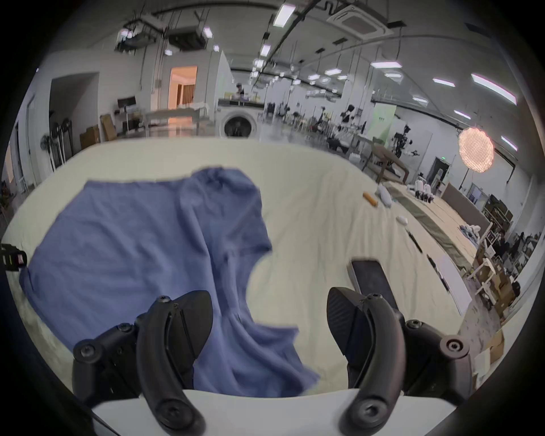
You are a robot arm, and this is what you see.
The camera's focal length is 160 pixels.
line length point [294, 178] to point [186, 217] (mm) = 366
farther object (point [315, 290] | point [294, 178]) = point [294, 178]
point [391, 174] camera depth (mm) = 1816
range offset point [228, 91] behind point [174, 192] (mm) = 5161
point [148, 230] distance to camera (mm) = 252
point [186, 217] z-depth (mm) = 286
